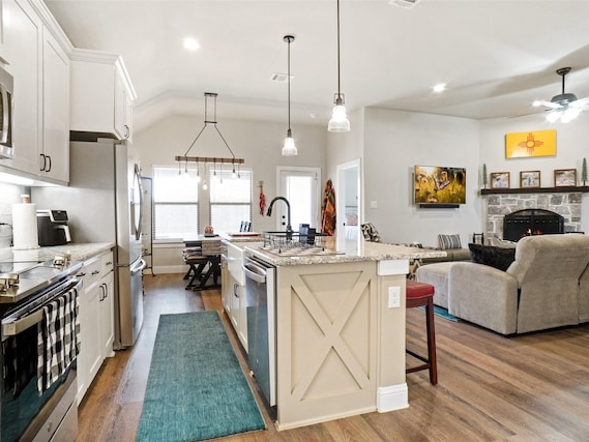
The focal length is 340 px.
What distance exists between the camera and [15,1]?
193 cm

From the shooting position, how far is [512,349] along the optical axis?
2995mm

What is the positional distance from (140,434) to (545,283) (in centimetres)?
358

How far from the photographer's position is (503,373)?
101 inches

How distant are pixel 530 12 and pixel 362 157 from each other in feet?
10.4

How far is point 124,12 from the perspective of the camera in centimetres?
294

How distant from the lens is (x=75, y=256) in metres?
2.06

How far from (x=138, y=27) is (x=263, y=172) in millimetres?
4036

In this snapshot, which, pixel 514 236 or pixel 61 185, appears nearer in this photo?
pixel 61 185

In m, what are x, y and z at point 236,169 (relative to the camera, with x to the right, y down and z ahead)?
(-1.16, -1.04, 6.90)

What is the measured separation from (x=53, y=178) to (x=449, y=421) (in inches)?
120

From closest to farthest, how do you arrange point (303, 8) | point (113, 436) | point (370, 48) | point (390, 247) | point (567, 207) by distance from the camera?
1. point (113, 436)
2. point (390, 247)
3. point (303, 8)
4. point (370, 48)
5. point (567, 207)

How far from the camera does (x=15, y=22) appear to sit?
194cm

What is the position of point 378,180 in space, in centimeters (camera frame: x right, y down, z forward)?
(152, -73, 624)

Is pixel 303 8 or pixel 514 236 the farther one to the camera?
pixel 514 236

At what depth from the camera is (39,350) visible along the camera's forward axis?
1369 mm

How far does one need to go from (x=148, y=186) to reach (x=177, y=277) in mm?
1720

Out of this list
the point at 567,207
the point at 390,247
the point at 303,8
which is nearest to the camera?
the point at 390,247

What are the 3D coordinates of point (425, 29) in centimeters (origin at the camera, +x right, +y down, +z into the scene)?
(134, -195, 351)

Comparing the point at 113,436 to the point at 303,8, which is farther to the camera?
the point at 303,8

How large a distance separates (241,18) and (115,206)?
2.08 metres

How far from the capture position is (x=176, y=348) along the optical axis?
3065mm

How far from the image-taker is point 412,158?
21.2 feet
